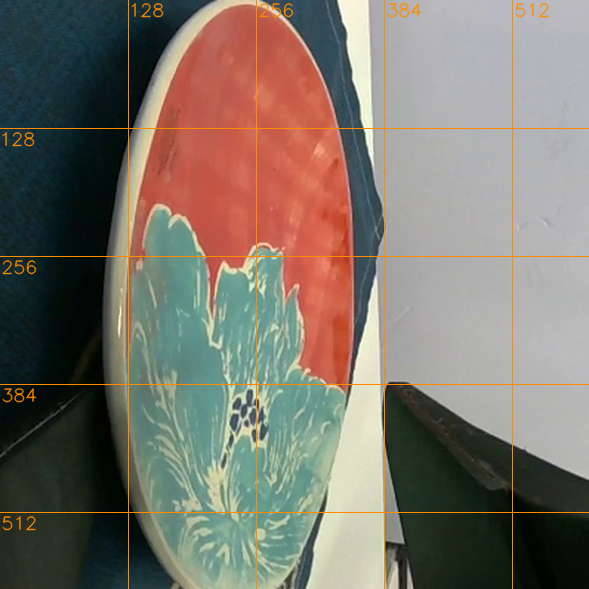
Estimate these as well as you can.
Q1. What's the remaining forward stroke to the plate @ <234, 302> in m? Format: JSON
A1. {"result_m": 0.065}

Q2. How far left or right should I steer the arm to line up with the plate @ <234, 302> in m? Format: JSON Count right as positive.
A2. {"right_m": -0.009}

